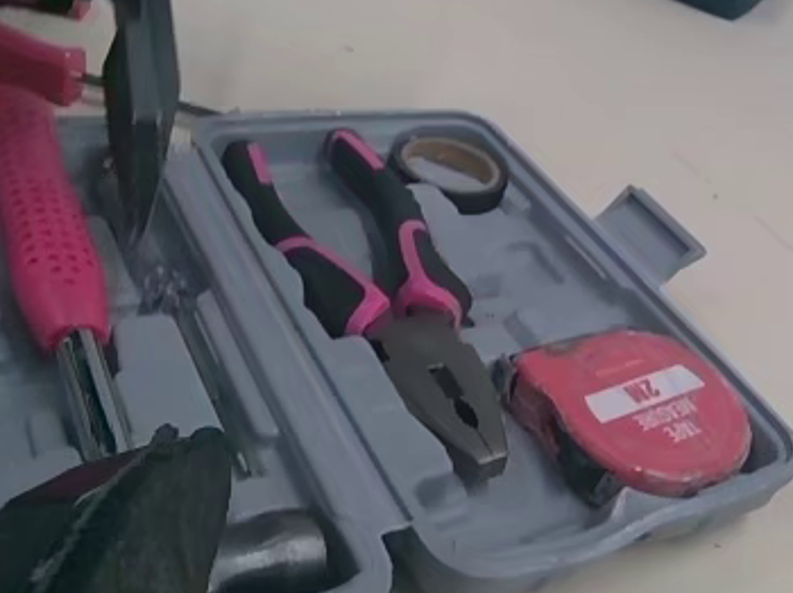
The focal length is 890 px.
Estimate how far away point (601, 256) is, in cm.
29.6
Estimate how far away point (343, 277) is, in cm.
24.5
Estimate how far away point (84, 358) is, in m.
0.20
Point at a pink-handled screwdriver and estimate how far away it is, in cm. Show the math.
Position in the image: (55, 268)
Endpoints: (13, 280), (96, 258)
Size in the image = √((96 - 13)² + (280 - 258)²) = 86 px
Actual size ≈ 2.0 cm
Depth = focal length × actual size / size in the image = 890 × 2.0 / 86 = 20.7 cm
